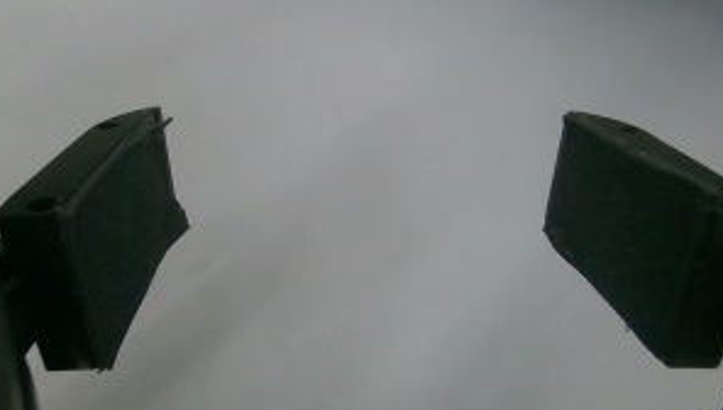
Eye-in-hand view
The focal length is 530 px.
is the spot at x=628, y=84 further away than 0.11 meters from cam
yes
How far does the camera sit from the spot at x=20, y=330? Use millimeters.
72 millimeters
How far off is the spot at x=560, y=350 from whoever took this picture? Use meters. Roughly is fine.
0.16 meters
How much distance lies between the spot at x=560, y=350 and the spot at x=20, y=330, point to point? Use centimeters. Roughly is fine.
14 centimeters
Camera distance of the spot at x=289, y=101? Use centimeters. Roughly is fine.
17 centimeters
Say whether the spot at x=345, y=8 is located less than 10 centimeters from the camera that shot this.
no
